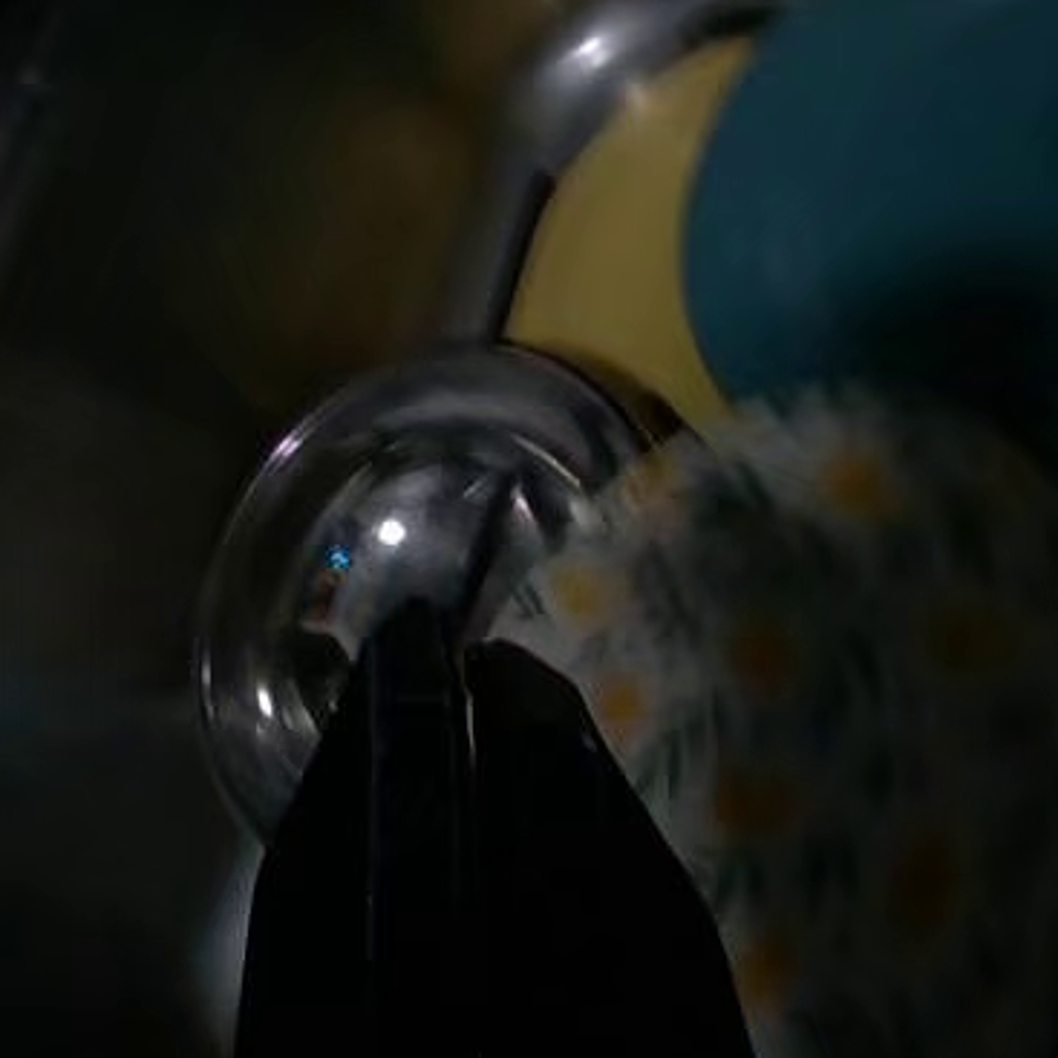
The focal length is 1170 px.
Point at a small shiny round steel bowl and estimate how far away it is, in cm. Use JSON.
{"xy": [448, 468], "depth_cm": 38.6}
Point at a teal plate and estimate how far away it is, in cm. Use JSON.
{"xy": [947, 145], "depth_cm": 34.1}
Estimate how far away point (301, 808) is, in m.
0.081
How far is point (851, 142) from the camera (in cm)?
35.3
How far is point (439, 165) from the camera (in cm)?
46.9
